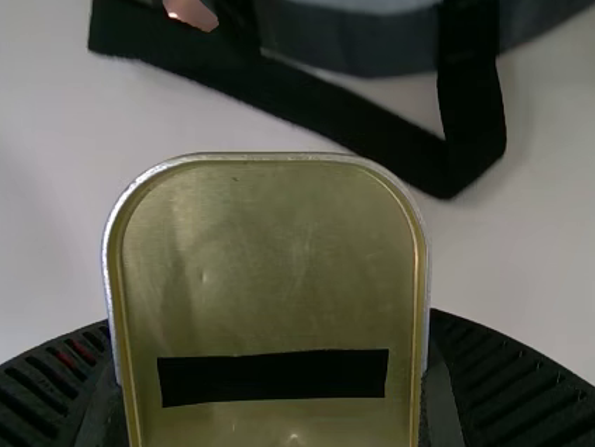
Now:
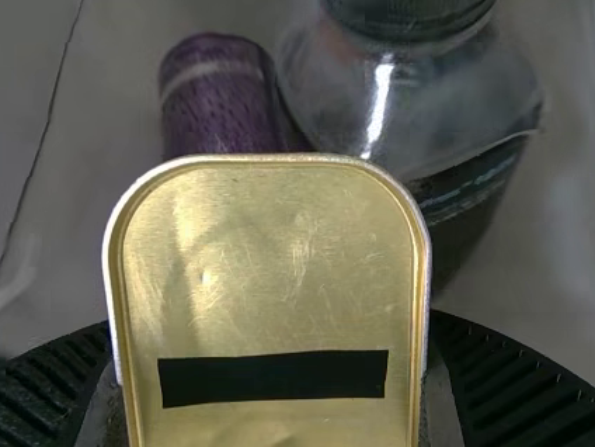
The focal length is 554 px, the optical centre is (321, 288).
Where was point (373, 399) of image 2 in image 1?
moved
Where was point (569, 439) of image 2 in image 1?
on the gripper
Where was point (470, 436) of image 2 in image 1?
on the gripper
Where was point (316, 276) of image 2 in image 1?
moved
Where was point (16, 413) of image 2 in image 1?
on the gripper
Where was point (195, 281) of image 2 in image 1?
moved
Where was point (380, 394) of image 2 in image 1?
moved
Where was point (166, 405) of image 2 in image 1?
moved
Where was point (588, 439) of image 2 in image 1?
on the gripper
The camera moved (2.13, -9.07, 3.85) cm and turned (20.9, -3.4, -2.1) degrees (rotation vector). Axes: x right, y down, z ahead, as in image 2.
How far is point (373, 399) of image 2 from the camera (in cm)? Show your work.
Same point in image 1: it moved, so can't triangulate
Depth by eye ≈ 10.0 cm
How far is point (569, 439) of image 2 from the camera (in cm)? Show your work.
Same point in image 1: it moves with the camera, so can't triangulate
Depth by eye ≈ 7.7 cm
